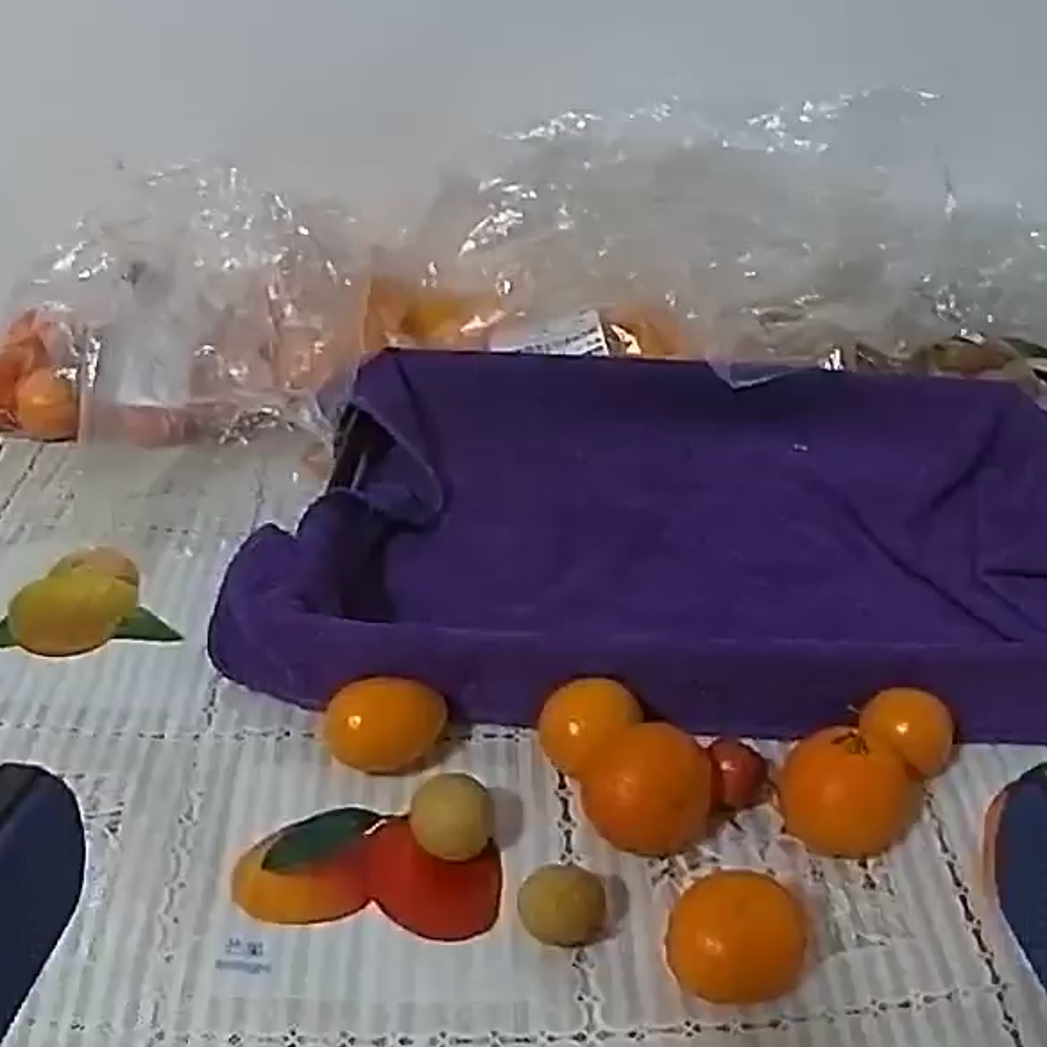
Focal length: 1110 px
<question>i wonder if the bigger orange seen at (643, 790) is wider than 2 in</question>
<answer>No</answer>
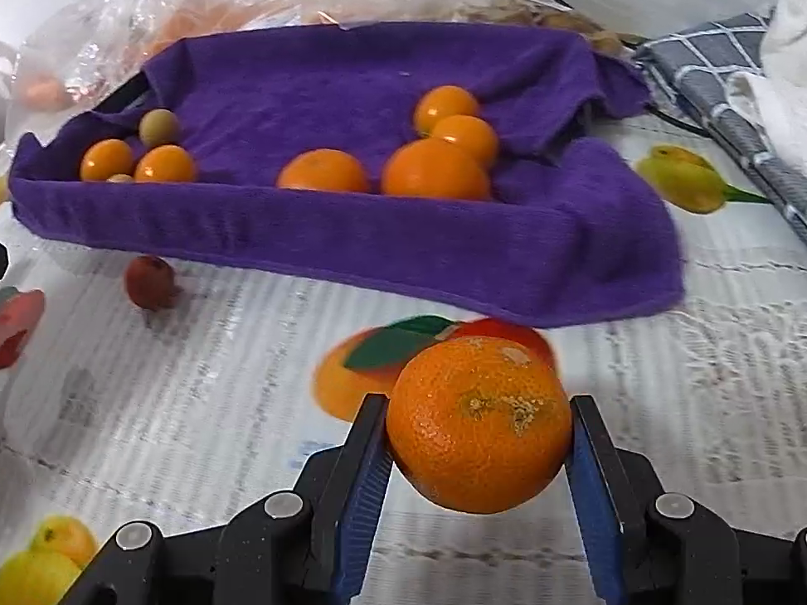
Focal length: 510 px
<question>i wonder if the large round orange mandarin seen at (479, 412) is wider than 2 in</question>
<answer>No</answer>
